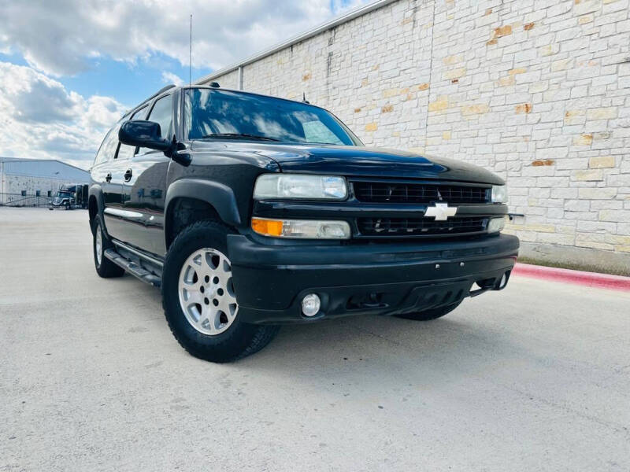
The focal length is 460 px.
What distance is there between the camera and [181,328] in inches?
112

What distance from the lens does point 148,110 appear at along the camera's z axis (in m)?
4.26

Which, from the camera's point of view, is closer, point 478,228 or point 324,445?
point 324,445

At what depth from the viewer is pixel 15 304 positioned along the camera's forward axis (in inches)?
161

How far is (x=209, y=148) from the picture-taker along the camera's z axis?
112 inches

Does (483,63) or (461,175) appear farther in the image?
(483,63)

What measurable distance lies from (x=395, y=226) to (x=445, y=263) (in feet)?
1.16

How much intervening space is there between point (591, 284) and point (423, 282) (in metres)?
4.80

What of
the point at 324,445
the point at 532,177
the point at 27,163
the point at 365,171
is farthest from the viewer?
the point at 27,163

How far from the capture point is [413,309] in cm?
257

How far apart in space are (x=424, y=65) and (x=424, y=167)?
7.86 meters

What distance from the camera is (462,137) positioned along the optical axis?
8898mm

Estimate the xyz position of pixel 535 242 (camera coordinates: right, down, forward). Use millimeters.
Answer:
(3782, 115, 7840)

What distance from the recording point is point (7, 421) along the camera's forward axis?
6.65 feet

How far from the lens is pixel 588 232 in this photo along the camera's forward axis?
713 cm

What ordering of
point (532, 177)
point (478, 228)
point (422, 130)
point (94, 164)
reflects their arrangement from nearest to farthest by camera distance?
point (478, 228), point (94, 164), point (532, 177), point (422, 130)

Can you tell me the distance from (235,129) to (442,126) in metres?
6.85

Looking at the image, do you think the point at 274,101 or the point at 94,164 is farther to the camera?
the point at 94,164

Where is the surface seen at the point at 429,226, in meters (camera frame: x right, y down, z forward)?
(0.66, -0.06, 2.62)

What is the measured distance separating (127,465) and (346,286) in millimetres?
1190

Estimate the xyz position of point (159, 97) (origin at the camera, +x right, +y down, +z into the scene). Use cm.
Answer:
(-137, -121, 402)

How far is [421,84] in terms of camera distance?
970cm

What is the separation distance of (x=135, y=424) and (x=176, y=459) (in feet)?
1.20
